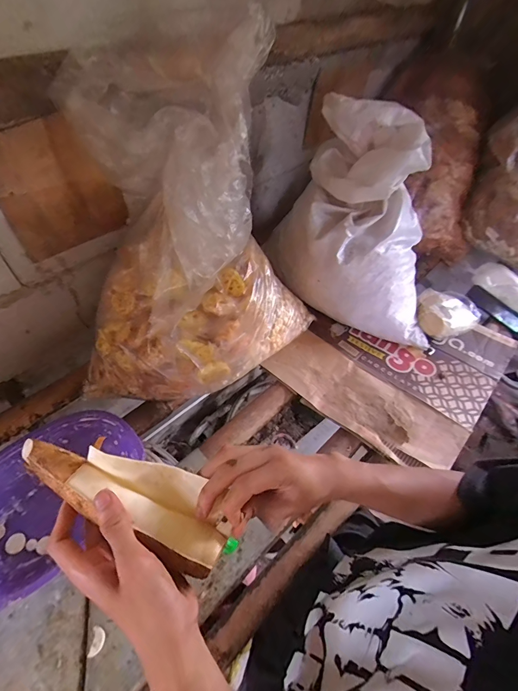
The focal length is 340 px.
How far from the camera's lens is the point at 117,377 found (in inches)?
25.99

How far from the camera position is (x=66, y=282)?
0.713 metres

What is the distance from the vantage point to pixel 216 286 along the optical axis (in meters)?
0.581

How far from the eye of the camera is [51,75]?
437mm

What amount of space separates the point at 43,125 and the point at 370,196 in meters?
0.610

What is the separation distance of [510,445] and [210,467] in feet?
5.595

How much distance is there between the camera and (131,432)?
0.598m

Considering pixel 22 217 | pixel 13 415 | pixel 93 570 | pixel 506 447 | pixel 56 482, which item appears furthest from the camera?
pixel 506 447

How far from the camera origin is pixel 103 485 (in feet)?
0.962

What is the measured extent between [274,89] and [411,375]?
70.5 cm

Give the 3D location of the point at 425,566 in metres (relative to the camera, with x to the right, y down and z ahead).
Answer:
(0.139, 0.184, 0.286)

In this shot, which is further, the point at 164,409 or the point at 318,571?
the point at 164,409

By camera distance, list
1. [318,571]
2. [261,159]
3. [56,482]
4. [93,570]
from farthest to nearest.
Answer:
1. [261,159]
2. [318,571]
3. [56,482]
4. [93,570]

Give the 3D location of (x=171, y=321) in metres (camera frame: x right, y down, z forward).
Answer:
(-0.142, -0.038, 0.556)

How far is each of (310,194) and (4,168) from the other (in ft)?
1.826

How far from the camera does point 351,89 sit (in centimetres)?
90.9

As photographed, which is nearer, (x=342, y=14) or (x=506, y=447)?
(x=342, y=14)

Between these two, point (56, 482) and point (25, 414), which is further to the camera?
point (25, 414)

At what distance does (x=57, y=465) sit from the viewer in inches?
11.64

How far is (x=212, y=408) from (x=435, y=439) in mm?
1203

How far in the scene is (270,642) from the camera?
18.38 inches

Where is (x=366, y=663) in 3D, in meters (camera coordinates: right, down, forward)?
(0.088, 0.262, 0.283)

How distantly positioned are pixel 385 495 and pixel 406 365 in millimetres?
480
